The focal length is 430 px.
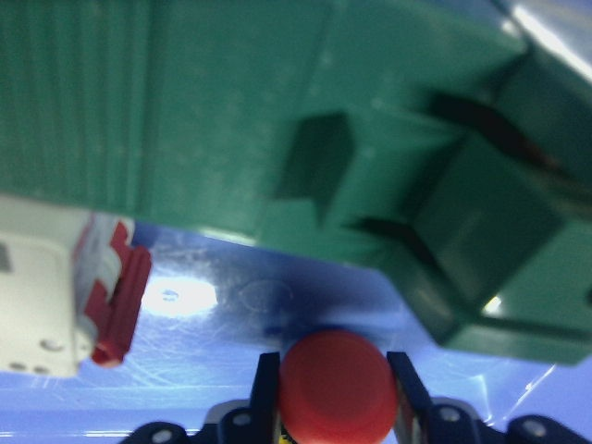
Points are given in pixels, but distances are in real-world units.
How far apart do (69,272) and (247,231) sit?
2.9 cm

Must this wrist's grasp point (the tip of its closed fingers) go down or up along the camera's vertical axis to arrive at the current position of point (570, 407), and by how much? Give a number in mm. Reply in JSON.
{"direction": "down", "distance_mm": 25}

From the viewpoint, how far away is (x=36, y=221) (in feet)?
0.206

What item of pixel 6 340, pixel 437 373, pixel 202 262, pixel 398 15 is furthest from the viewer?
pixel 437 373

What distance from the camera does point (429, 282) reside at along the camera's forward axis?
6.3 cm

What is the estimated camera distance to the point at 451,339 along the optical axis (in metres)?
0.061

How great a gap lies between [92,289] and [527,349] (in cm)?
7.8

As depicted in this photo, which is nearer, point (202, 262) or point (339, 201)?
point (339, 201)

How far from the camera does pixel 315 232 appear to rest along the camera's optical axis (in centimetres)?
6.7

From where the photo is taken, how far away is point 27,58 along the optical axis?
0.161 ft

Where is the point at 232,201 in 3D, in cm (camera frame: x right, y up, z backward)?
(-1.0, 0.3, -6.3)

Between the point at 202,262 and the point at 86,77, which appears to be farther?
the point at 202,262

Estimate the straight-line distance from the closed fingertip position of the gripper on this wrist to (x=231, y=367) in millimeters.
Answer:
38

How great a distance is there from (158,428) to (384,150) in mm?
93

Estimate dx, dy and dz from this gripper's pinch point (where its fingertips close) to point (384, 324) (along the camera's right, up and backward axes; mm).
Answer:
(17, 23, 15)

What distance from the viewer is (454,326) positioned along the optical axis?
0.060 m

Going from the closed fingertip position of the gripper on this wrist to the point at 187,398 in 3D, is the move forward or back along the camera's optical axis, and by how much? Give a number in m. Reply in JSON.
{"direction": "forward", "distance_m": 0.019}

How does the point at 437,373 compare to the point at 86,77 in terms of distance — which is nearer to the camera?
the point at 86,77

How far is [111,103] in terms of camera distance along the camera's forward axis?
53mm

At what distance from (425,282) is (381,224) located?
11 millimetres

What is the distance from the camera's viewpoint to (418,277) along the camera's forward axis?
2.52 inches

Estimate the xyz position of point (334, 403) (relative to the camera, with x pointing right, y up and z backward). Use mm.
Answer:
(10, -51, -122)

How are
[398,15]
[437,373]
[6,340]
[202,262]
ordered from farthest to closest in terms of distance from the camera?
[437,373] → [202,262] → [6,340] → [398,15]

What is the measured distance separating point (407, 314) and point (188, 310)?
7.1 centimetres

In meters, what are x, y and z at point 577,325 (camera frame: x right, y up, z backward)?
(0.039, -0.014, -0.060)

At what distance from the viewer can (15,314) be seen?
0.073 metres

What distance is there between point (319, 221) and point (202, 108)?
0.023 metres
